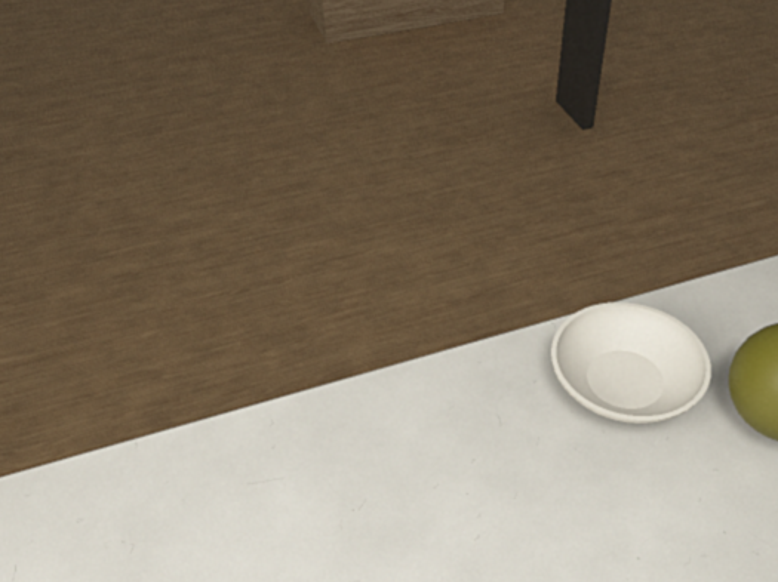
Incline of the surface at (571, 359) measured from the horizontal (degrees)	37
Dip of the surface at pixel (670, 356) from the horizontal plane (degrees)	35
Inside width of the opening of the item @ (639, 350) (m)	0.085
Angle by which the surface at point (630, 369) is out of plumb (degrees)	90
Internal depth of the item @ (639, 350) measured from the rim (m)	0.019
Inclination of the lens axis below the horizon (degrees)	43
